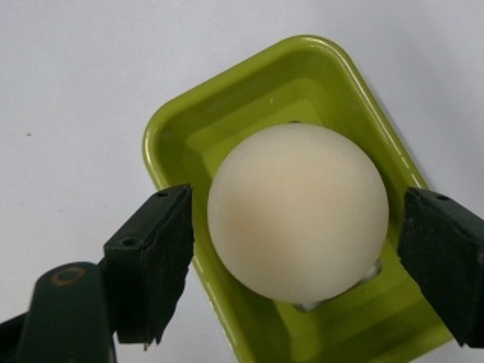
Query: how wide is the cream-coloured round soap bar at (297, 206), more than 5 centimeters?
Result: Yep.
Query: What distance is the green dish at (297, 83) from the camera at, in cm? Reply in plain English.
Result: The camera is separated from the green dish at (297, 83) by 15 centimeters.
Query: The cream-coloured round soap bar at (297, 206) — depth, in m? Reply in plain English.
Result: The camera sees the cream-coloured round soap bar at (297, 206) at a depth of 0.11 meters.
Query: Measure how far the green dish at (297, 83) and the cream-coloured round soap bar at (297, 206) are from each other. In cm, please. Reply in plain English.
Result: Measured in 3D, the distance from the green dish at (297, 83) to the cream-coloured round soap bar at (297, 206) is 6 centimeters.
